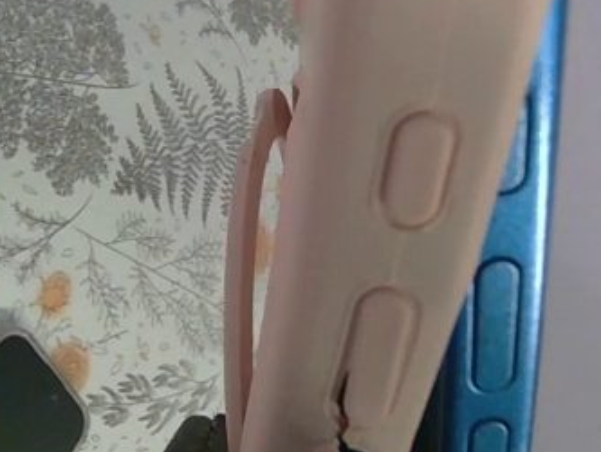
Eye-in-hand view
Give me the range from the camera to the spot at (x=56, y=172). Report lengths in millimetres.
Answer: Approx. 381 millimetres
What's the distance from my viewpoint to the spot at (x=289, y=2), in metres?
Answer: Approx. 0.574 metres
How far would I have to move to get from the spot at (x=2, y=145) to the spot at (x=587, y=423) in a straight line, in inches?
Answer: Approx. 24.9 inches
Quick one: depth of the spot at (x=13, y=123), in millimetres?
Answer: Approx. 359 millimetres
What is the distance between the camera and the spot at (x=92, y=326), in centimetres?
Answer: Approx. 40.1 centimetres
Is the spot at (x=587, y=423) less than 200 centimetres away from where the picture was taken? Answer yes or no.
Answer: Yes
